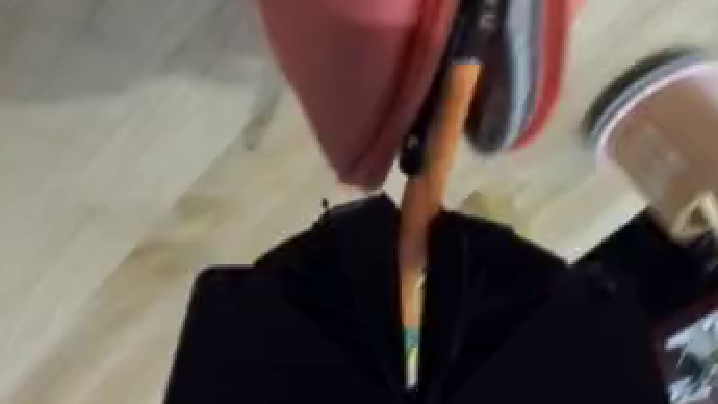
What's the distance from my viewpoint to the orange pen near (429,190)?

193 millimeters

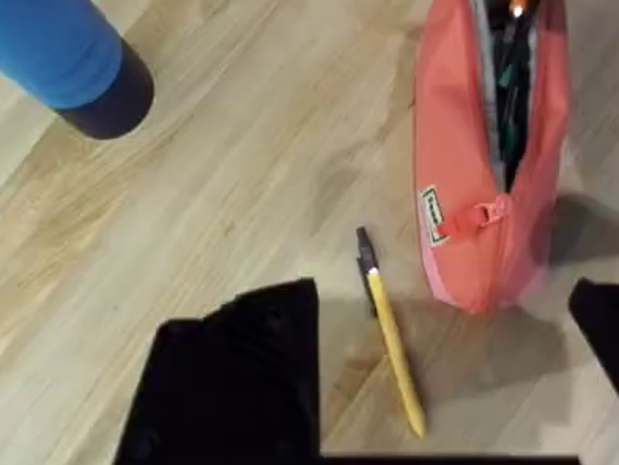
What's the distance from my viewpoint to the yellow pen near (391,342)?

385 millimeters

